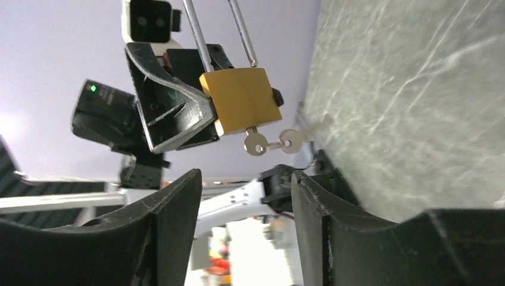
Is the key at (256, 142) within 0.019 meters of the gripper fingertips along a straight line? True or false?
False.

If you start at the padlock at (237, 87) and move toward the key at (256, 142) in the picture, do you go down or up?
down

If the gripper were moved 0.04 meters forward, would its fingertips pass beyond the padlock at (237, 87)? True or false?
False.

